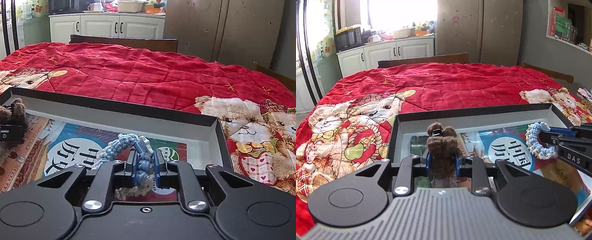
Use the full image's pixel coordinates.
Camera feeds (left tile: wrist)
camera range to the hair clip at pixel (x=10, y=113):
162 mm
the grey fridge at pixel (x=223, y=8) distance from the hair clip at pixel (x=10, y=113):
1326 mm
the grey fridge at pixel (x=223, y=8) camera range:
983 mm
camera depth of the spot at pixel (x=92, y=0):
1622 mm
camera proximity the spot at pixel (x=161, y=158) vs the spot at pixel (x=73, y=0):
the spot at pixel (x=161, y=158)
